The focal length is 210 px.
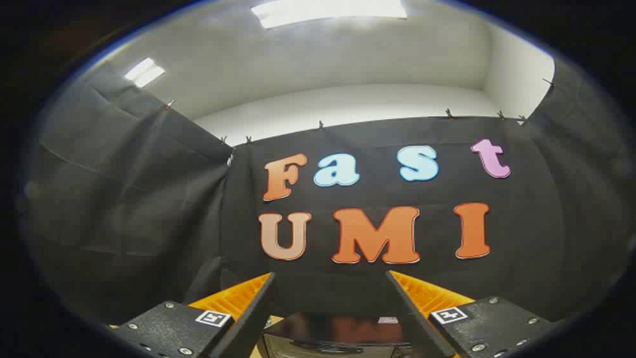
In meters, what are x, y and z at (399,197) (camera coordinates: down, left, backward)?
(0.083, -0.344, -0.832)

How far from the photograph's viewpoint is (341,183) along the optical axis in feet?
3.097

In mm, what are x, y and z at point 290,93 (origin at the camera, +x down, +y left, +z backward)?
(-1167, 332, -2263)

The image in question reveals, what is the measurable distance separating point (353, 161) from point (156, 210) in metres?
0.930

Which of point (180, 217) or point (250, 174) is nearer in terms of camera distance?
point (180, 217)

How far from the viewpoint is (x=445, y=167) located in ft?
2.662

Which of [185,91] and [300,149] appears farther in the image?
[185,91]

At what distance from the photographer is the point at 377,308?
0.677 meters

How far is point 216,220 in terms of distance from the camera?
1050mm

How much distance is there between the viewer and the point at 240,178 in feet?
3.783

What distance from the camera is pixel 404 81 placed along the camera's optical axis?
2.063 meters

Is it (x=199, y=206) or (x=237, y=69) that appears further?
(x=237, y=69)

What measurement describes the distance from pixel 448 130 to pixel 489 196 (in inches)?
16.54

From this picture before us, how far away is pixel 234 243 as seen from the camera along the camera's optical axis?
1.015 m

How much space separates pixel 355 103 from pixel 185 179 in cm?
174.3

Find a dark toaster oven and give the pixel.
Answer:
(335,348)

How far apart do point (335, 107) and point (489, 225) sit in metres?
1.811

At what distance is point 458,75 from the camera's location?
181.4cm
